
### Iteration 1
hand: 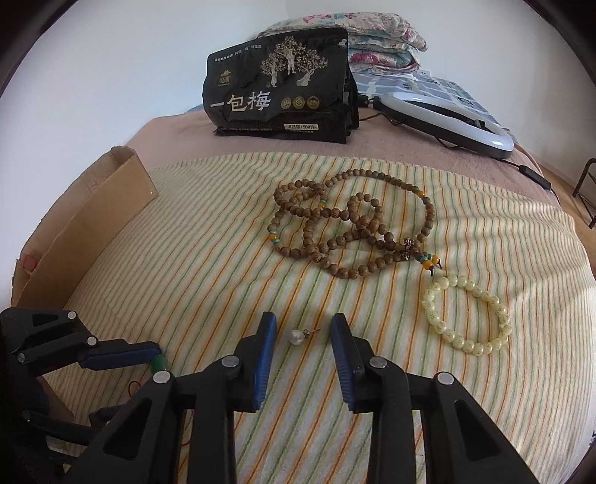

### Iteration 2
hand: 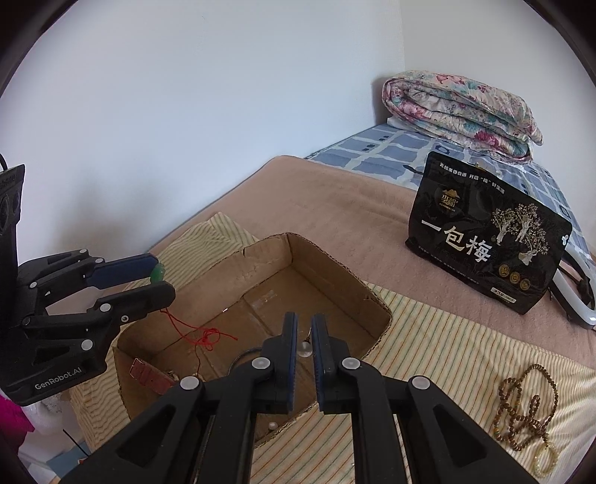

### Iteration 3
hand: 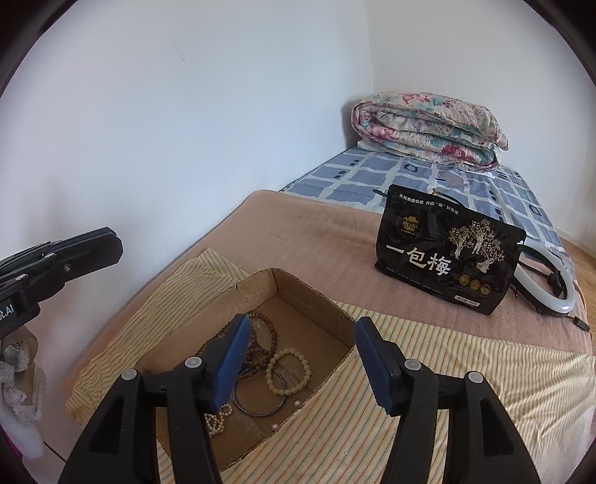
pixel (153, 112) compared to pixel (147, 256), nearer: Pixel (153, 112)
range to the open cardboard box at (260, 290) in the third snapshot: 0.336 m
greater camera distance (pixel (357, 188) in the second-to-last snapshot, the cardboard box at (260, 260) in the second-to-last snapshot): Pixel (357, 188) in the second-to-last snapshot
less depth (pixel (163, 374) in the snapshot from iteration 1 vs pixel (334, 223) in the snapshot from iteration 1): Pixel (163, 374) in the snapshot from iteration 1
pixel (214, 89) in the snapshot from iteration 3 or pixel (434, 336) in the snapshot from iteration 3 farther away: Pixel (214, 89) in the snapshot from iteration 3
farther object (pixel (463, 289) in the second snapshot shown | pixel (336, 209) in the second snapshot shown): Pixel (336, 209) in the second snapshot shown
